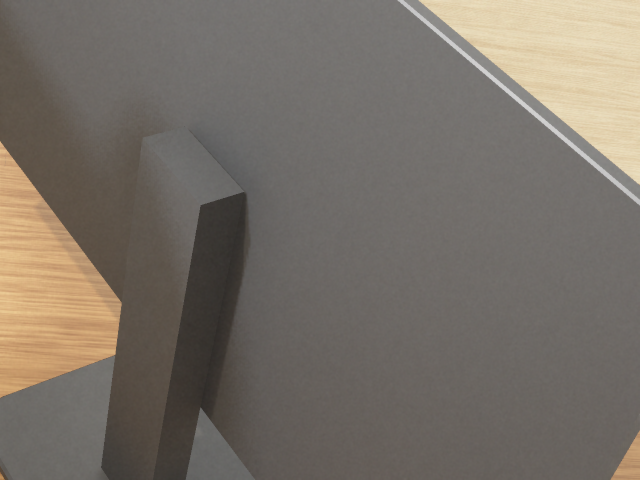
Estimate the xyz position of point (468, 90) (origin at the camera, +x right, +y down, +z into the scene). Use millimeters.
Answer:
(54, -54, 434)

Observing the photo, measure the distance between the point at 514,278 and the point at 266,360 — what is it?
20.1 cm

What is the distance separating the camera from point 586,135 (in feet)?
9.010

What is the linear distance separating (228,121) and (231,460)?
0.300 m

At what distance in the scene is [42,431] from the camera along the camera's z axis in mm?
782

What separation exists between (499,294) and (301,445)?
0.192 metres

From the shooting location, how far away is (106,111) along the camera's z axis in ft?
2.229

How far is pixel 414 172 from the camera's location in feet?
1.549

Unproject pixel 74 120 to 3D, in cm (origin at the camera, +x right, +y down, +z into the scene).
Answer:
(-14.7, -7.2, 71.8)

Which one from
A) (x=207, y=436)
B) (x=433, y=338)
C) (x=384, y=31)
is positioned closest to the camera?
(x=384, y=31)

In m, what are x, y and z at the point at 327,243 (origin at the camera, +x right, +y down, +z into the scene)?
(0.003, 0.002, 0.536)

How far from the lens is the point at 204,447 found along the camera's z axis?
2.620 ft

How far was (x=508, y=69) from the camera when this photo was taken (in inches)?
113.87

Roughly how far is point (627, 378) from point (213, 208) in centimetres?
23.4

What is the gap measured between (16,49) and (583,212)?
466 millimetres

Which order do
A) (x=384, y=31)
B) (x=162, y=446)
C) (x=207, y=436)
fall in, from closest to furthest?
1. (x=384, y=31)
2. (x=162, y=446)
3. (x=207, y=436)

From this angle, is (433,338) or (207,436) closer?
(433,338)

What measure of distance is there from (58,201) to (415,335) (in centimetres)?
34.9

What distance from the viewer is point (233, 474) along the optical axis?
78.7 cm

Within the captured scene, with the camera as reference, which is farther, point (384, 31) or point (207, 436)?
point (207, 436)

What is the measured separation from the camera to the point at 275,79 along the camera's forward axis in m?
0.533

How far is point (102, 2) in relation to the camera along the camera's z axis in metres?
0.646
